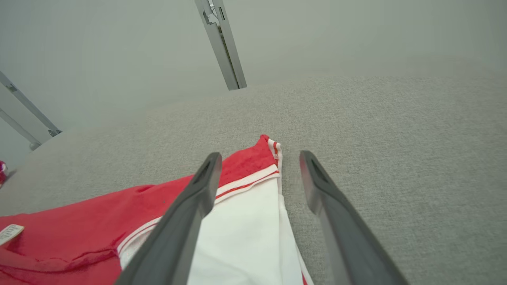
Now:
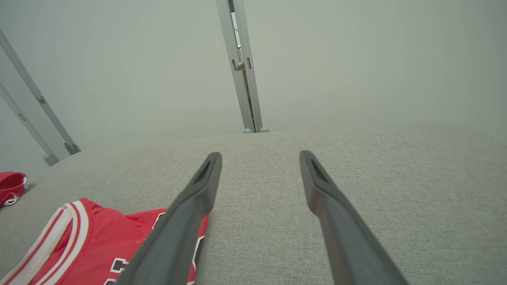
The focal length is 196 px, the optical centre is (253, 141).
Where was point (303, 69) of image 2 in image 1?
[282, 13]
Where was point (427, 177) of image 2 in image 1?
[412, 105]
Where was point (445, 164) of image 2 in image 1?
[431, 91]
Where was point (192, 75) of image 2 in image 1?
[162, 35]
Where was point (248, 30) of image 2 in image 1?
out of view
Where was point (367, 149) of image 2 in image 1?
[350, 86]
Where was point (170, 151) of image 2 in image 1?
[147, 118]
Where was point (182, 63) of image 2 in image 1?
[148, 22]
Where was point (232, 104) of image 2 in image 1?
[211, 64]
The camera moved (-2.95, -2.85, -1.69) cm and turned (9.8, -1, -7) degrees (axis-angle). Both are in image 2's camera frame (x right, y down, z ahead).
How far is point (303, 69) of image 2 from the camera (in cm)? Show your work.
Same point in image 1: (282, 13)
Lens distortion: small
Corrected for the turn = (282, 13) rotated by (-9.8, 1, 7) degrees = (295, 60)
Parallax in y = 60 − 69 = -9 px, too small to triangulate
Depth by eye ≈ 65.0 cm
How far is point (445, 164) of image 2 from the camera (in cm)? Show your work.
Same point in image 1: (431, 91)
Lens distortion: too large to triangulate
Depth by eye ≈ 28.0 cm
